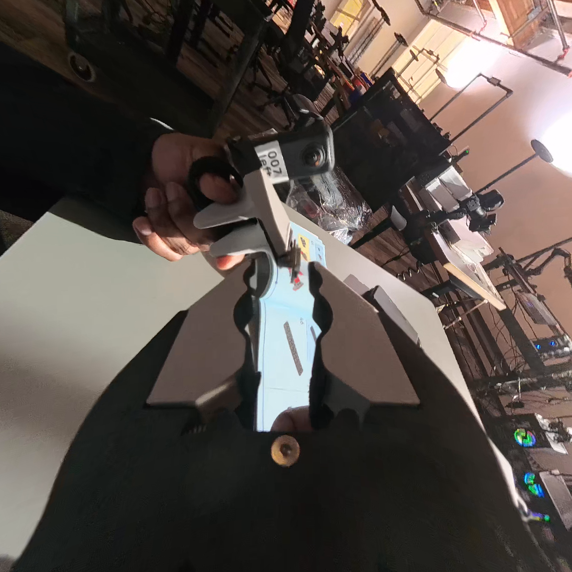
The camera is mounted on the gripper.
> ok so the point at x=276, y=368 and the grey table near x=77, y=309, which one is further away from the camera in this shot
The point at x=276, y=368
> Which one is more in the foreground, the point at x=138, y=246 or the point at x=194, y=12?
The point at x=138, y=246
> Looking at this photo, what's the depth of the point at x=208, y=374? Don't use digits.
Seventy millimetres
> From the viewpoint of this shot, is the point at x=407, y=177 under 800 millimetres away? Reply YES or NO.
NO
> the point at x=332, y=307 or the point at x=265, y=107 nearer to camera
The point at x=332, y=307
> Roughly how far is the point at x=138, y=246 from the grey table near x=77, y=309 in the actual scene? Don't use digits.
Seventy-nine millimetres
